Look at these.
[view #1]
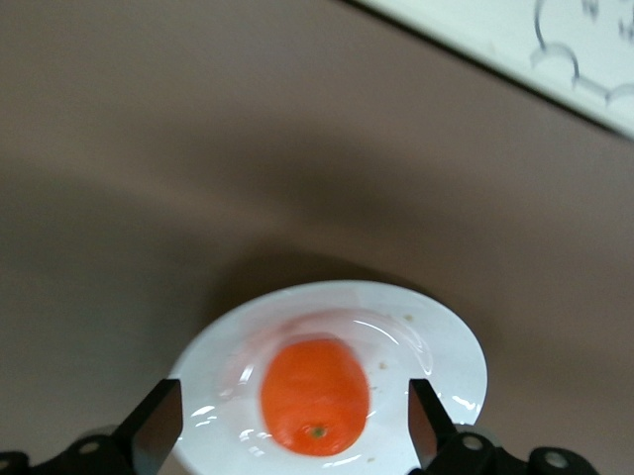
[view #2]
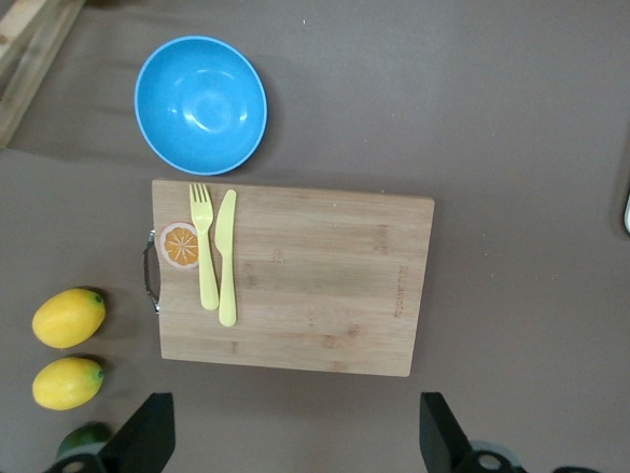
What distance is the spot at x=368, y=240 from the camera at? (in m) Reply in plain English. I'd say 0.496 metres.
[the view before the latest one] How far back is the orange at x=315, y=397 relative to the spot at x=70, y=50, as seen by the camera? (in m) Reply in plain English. The orange at x=315, y=397 is farther by 0.057 metres.
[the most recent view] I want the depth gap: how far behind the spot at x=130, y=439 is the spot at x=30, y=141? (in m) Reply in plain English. By about 0.378 metres.
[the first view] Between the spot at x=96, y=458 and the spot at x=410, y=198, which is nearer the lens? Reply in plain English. The spot at x=96, y=458 is the nearer one.
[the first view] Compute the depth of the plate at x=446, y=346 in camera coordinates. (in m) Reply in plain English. Looks like 0.274 metres.
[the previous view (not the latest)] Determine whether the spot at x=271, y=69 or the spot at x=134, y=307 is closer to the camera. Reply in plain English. The spot at x=271, y=69 sits closer.
